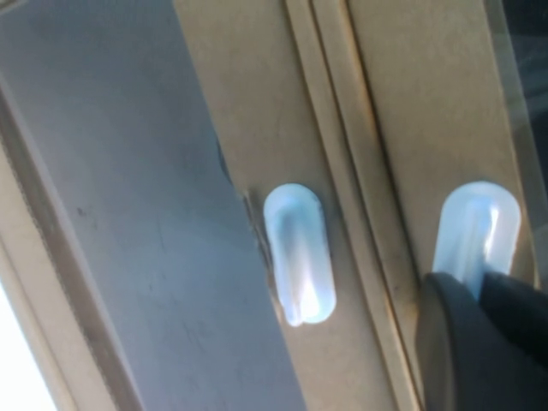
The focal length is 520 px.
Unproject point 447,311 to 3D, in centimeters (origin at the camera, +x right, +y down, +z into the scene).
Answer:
(3.3, 1.8, 9.5)

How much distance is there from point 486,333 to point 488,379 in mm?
16

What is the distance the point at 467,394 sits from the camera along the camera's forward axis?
65mm

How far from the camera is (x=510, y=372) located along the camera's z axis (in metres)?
0.072

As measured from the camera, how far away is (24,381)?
198 millimetres

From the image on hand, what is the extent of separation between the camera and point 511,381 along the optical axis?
0.069 m

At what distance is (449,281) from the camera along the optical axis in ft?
0.350

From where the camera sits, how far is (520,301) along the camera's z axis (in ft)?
0.316

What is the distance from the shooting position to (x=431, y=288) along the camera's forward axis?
11.1cm

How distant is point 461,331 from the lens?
85 millimetres

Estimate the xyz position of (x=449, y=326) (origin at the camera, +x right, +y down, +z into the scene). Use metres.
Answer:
(0.031, 0.020, 0.089)

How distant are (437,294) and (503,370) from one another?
0.110 ft
